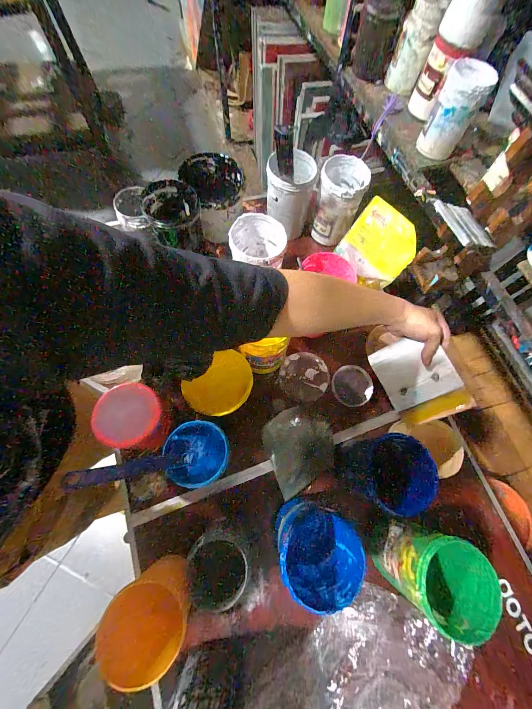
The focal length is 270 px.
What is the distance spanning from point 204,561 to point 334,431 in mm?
282

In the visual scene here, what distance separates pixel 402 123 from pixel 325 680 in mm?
1161

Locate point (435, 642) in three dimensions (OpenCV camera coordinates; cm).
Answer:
(21.7, 36.3, 33.4)

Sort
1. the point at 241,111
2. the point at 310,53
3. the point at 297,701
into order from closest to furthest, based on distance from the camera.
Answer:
1. the point at 297,701
2. the point at 310,53
3. the point at 241,111

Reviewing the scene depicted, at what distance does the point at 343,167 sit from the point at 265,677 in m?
0.856

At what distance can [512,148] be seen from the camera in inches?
14.03

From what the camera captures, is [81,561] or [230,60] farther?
[230,60]

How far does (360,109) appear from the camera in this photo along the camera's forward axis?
0.751 m

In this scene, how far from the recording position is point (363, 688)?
364 mm

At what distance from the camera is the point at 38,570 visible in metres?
1.017

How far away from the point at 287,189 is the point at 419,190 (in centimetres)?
37.7

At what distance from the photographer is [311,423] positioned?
0.484 metres

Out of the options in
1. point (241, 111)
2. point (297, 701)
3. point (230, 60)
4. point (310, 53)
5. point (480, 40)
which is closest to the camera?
point (297, 701)

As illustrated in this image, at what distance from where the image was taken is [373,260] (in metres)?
0.505

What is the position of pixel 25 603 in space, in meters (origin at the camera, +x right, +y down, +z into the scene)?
(-0.802, 0.842, 1.004)

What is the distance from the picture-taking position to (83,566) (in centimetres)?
102.6

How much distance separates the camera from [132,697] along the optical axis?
362mm

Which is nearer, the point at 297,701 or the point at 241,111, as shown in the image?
the point at 297,701

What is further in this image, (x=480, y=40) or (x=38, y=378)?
(x=480, y=40)

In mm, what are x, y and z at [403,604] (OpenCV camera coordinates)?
(194, 347, 370)

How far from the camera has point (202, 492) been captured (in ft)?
1.519

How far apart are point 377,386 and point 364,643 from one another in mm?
381

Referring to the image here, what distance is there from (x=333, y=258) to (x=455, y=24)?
0.690m
